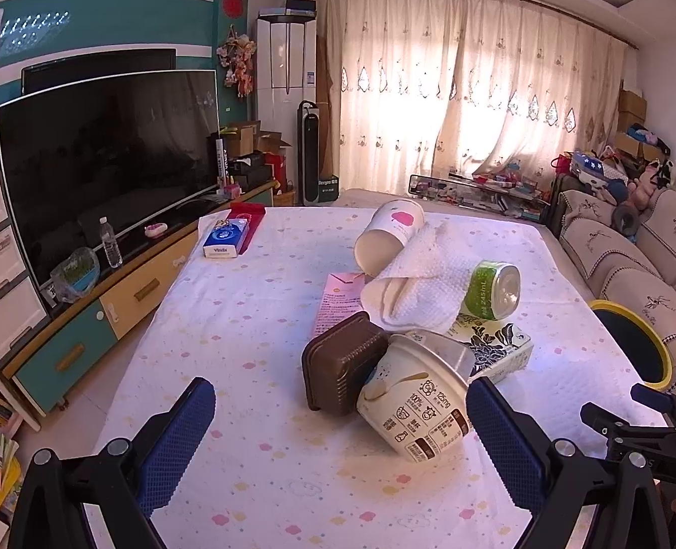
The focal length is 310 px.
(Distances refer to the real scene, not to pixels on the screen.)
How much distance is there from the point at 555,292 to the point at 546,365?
6.76 inches

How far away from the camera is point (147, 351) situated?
0.900 feet

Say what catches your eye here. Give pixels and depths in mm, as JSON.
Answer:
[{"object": "yogurt cup", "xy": [414, 409], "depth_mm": 164}]

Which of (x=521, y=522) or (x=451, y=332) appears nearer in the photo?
(x=521, y=522)

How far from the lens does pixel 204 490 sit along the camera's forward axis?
16.3 centimetres

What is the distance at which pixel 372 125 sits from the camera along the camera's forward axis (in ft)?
8.763

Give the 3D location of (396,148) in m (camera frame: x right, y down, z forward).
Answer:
(0.548, -1.202, 2.724)

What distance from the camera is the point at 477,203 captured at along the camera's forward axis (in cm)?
238.8

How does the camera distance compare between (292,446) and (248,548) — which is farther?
(292,446)

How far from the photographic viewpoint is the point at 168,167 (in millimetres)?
1536

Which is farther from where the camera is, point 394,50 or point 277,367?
point 394,50

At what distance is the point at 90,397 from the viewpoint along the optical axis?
0.917m

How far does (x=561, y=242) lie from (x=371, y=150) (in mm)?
1875

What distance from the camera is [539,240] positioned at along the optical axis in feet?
1.704

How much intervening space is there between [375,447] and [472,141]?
2.937m

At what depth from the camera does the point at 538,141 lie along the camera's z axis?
2222 mm

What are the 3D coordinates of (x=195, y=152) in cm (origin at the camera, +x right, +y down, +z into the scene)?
(-89.8, -78.9, 170.9)

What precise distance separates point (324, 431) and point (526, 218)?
264.8cm
